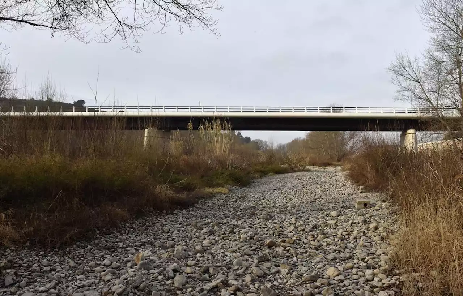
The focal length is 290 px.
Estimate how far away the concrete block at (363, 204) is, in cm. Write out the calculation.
Edge pixels: (354, 204), (370, 204)
True size ~ 31.8 cm
Size in the image = 370 - 354 = 16 px
Distance from the camera = focal length * true size / size in the image = 290 * 31.8 / 16 = 576.4 cm
